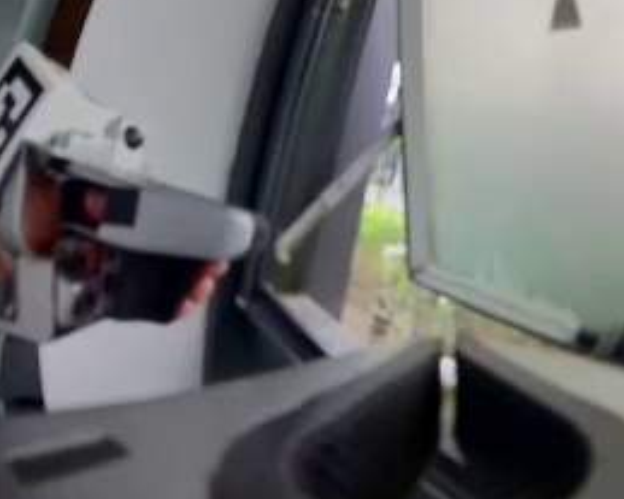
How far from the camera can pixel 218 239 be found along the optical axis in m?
0.180

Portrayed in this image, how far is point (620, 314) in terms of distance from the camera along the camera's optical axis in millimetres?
368

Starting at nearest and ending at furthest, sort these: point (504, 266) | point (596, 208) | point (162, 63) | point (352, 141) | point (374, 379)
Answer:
point (374, 379)
point (596, 208)
point (162, 63)
point (504, 266)
point (352, 141)

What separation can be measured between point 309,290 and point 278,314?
16.2 centimetres

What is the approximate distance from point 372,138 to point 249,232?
49.5 centimetres

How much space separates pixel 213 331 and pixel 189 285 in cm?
38.6

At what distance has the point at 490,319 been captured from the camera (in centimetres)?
53.6

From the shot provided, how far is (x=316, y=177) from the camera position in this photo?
0.584 meters

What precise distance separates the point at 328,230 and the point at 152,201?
1.586 feet

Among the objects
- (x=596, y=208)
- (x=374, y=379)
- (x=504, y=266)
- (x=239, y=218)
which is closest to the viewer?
(x=374, y=379)

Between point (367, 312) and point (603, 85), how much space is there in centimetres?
217.0

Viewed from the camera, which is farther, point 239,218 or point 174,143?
point 174,143

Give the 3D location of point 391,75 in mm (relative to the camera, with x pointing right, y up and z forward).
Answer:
(132, 316, 603)

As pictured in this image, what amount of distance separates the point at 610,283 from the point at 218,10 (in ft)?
2.199

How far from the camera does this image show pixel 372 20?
538 mm

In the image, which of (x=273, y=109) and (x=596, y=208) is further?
(x=273, y=109)

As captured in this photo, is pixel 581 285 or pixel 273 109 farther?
pixel 273 109

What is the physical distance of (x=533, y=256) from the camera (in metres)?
0.472

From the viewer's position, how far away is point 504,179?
1.576 ft

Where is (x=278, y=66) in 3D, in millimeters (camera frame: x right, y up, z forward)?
(-61, 260, 500)

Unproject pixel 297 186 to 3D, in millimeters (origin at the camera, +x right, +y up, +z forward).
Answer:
(-24, 93, 561)

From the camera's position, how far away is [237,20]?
0.489 metres

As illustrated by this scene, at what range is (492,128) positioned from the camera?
0.471 metres
